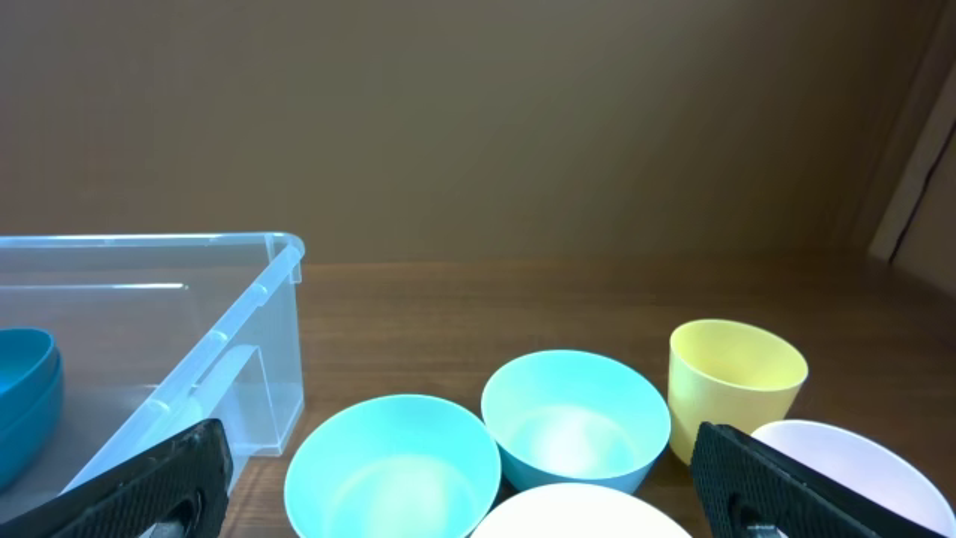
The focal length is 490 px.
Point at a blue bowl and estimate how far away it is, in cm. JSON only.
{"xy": [393, 475], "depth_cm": 31.7}
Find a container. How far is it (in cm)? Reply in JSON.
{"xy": [165, 308], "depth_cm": 35.7}
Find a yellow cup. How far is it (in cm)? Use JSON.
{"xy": [738, 368], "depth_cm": 33.8}
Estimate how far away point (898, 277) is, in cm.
58.7
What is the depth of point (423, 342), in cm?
46.5
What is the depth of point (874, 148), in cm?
60.8
